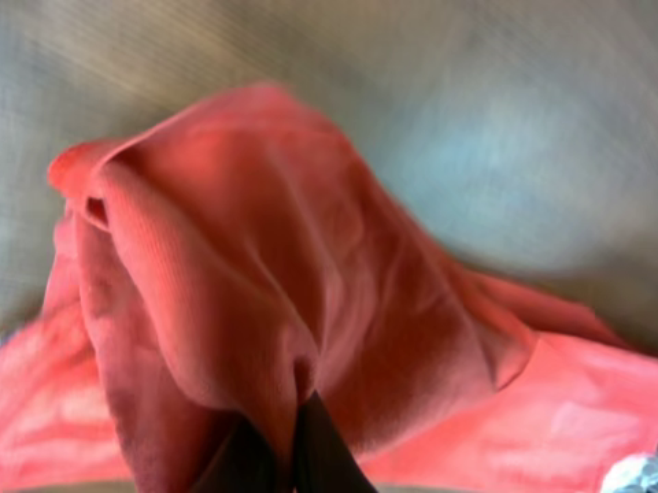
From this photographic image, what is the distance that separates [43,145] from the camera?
0.163 metres

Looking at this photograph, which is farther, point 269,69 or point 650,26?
point 650,26

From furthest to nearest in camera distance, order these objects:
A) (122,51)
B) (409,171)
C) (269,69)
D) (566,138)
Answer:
(566,138), (409,171), (269,69), (122,51)

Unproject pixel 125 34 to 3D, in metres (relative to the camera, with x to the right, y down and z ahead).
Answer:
(-0.074, -0.078, 0.156)

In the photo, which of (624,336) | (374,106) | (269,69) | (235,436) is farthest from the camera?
(624,336)

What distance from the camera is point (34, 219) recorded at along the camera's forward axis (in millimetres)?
175

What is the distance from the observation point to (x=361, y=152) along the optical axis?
217 mm

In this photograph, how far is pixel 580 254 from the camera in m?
0.318

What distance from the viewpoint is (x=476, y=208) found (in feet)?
0.862

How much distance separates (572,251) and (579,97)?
0.361 feet

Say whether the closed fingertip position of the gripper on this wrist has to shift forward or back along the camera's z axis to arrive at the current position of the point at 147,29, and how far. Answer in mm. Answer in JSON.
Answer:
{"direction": "forward", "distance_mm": 63}

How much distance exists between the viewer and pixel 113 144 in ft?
0.539

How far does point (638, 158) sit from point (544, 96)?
0.313ft

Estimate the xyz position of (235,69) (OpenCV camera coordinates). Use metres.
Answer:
(-0.038, -0.072, 0.176)

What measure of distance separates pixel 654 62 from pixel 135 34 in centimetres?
26.5

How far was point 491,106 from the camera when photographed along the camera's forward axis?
9.08 inches

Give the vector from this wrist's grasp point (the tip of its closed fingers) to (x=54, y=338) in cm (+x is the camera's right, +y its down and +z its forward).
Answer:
(-11.4, 0.8, 9.4)

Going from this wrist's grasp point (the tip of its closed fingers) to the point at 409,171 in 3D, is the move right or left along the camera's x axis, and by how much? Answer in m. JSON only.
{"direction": "right", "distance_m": 0.050}

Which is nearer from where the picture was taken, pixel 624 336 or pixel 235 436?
pixel 235 436

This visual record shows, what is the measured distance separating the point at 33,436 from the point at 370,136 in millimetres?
216

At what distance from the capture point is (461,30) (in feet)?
0.670

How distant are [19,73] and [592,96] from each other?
0.272 meters

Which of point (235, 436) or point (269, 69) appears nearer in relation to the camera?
point (235, 436)

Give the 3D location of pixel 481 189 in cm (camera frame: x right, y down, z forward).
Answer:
(8.5, -3.2, 25.7)

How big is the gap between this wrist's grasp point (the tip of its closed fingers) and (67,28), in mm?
149

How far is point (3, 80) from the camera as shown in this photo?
148 millimetres

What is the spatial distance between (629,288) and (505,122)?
0.691 feet
